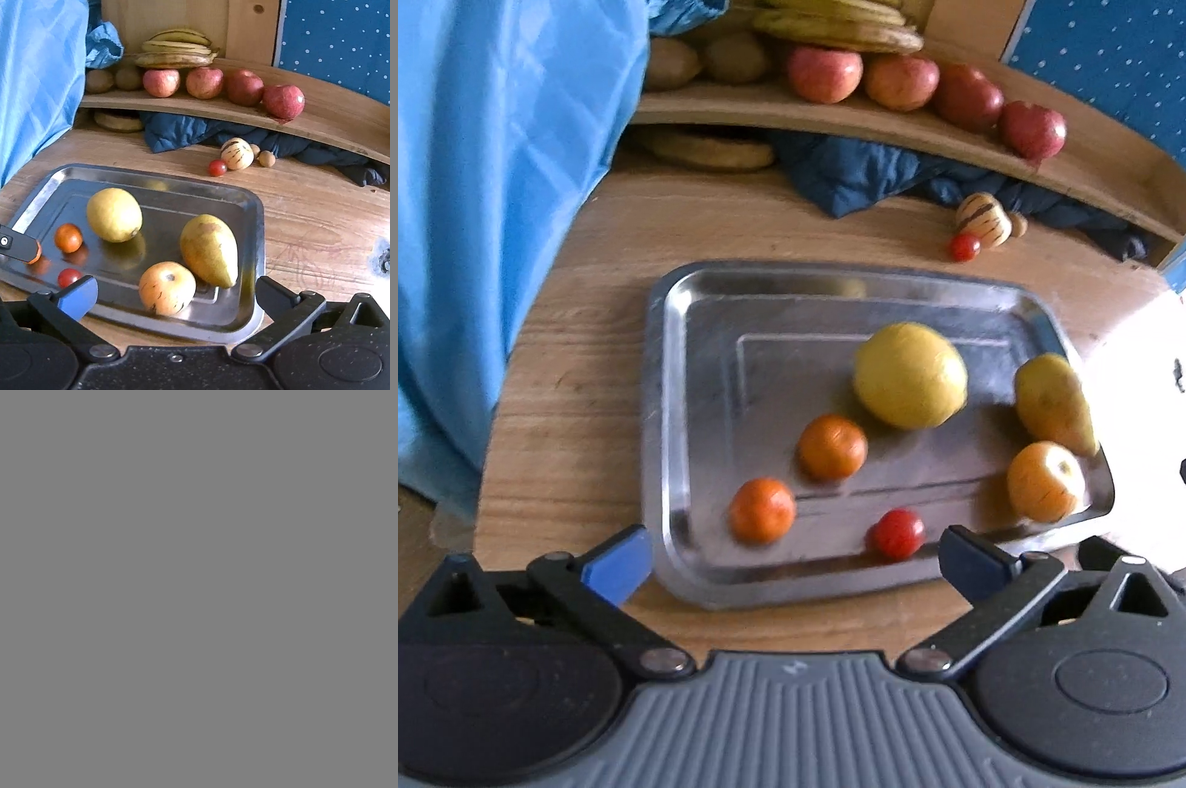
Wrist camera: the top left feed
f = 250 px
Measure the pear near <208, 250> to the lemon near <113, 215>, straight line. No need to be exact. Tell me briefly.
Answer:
Close to 4 inches.
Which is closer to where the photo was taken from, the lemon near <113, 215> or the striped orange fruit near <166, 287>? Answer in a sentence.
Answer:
The striped orange fruit is closest.
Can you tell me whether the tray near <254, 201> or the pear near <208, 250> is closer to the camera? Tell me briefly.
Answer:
The pear, it seems.
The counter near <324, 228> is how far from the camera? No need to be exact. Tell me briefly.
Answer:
Looks like 12 inches.
